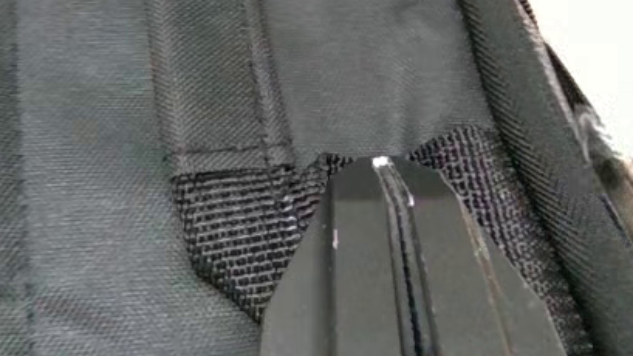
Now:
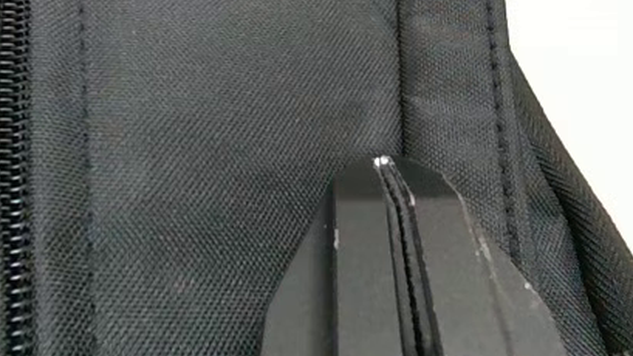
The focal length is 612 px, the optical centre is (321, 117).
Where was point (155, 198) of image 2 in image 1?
[53, 4]
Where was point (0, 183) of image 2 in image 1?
out of view
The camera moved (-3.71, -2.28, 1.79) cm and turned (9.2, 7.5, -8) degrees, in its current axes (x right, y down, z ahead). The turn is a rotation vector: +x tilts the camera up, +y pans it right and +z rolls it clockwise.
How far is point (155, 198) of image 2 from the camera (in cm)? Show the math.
Same point in image 1: (53, 4)
Lens distortion: small
Corrected for the turn = (53, 4) rotated by (-9.2, -7.5, 8) degrees = (-29, 56)
Shift in x = -29 - 155 = -184 px
Pixels from centre = -29 - 321 = -350 px
Depth = (focal length × move right - pixels from centre × move ahead) / shift = (612 × (-3.71) - (-350) × 1.79) / (-184) = (-2270.52 - (-626.5)) / (-184) = -1644.02 / (-184) = 8.9 cm
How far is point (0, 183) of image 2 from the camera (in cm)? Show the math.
Same point in image 1: out of view, so can't triangulate
Estimated depth ≈ 8.4 cm
